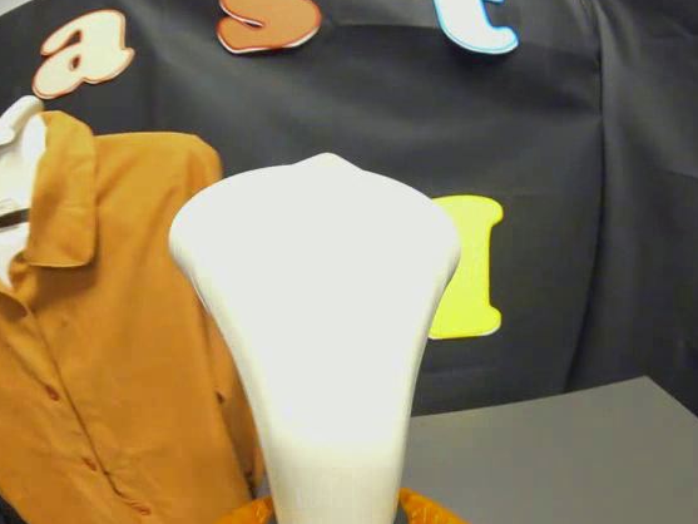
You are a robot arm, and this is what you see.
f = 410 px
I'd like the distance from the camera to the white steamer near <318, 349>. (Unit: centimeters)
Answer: 10.8 cm
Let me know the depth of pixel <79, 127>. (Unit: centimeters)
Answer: 28.9 cm
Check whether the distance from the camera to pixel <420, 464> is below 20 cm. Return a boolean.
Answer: false
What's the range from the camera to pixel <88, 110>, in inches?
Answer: 23.9 in
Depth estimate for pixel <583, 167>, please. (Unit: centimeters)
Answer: 74.4 cm
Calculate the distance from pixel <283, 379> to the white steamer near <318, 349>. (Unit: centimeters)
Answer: 1.3 cm
